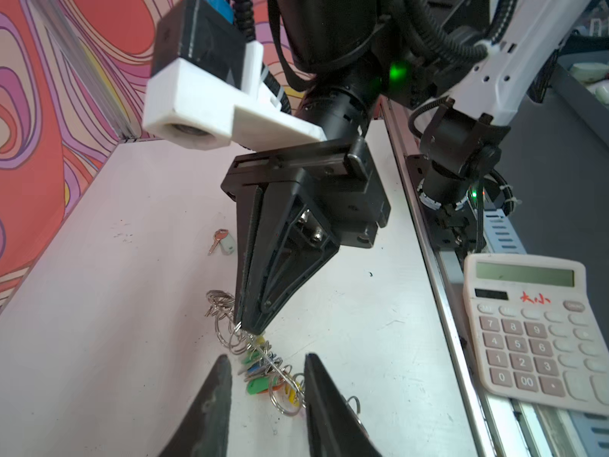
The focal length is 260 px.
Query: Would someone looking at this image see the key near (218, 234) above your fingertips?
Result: yes
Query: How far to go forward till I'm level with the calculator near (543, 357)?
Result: 12.1 centimeters
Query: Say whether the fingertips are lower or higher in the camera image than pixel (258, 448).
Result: higher
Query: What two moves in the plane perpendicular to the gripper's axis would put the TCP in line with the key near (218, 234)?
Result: 8.9 centimeters to the left and 13.9 centimeters down
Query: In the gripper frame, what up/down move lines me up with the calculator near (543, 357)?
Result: 15.4 centimeters down
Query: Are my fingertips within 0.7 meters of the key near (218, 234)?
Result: yes
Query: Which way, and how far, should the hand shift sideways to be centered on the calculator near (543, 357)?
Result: 29.5 centimeters to the right
